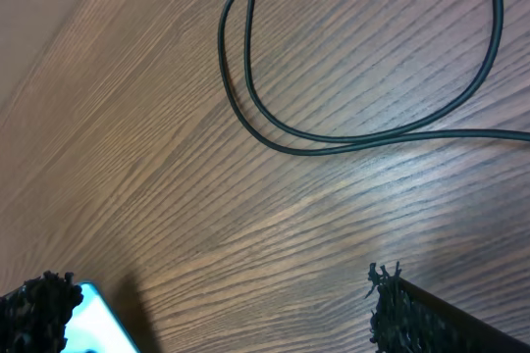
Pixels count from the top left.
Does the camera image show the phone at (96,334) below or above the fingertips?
Below.
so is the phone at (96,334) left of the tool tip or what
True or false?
true
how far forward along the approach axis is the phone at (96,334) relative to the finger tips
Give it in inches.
5.5 inches forward.
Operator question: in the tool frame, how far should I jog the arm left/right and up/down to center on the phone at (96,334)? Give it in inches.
5.0 inches left; 7.6 inches down.
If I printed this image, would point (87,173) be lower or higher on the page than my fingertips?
Higher.
